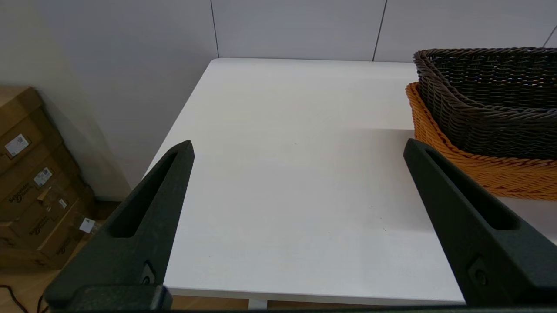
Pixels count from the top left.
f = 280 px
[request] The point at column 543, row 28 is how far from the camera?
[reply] Maybe 0.669 metres.
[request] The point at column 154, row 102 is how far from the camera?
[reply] Maybe 0.829 metres.
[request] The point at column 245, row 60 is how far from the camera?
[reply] Maybe 0.719 metres.
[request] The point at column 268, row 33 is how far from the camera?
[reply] Maybe 0.689 metres.
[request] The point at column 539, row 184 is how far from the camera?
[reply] Maybe 0.358 metres.
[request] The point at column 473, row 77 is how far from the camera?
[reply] Maybe 0.451 metres.
